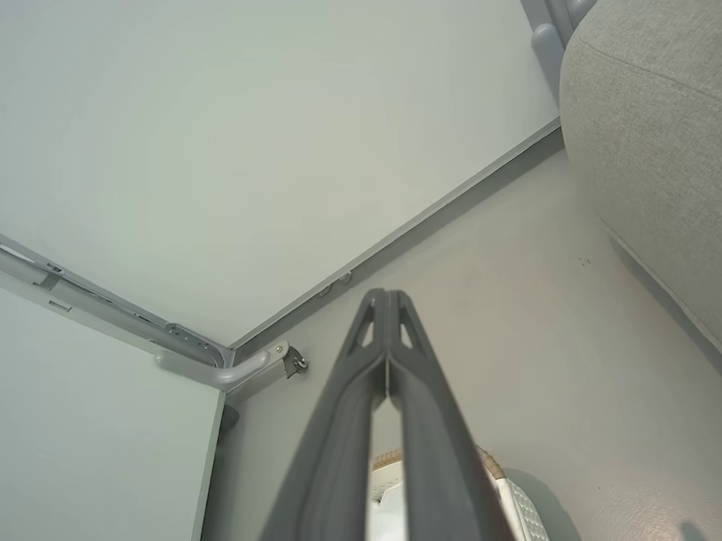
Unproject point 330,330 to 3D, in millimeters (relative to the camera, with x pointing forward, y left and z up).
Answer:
(926, 79, -150)

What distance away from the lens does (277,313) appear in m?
0.97

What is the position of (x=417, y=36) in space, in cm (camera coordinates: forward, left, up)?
(59.6, -8.7, 36.7)

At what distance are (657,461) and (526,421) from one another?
155 millimetres

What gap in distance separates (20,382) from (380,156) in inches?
29.59

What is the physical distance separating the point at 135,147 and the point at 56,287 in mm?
373

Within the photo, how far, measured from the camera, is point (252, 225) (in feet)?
2.60

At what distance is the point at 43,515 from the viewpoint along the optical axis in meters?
0.53

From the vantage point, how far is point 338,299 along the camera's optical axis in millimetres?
979

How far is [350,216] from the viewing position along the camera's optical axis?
0.80 meters

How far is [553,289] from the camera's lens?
1.910 ft

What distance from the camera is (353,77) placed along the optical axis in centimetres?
62.6

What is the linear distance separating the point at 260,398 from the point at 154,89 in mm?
721

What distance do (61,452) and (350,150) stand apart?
0.73m

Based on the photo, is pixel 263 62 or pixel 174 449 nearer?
pixel 263 62

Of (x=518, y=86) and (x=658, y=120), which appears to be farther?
(x=518, y=86)

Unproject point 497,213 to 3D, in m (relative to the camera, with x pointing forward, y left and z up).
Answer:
(0.765, -0.282, 0.118)

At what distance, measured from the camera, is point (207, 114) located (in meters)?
0.64

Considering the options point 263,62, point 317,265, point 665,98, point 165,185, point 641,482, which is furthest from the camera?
point 317,265

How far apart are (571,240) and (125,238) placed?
0.87 metres

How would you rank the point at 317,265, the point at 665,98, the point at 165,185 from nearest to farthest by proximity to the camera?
1. the point at 665,98
2. the point at 165,185
3. the point at 317,265

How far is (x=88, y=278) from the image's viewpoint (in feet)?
2.77

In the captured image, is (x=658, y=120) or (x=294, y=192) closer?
(x=658, y=120)
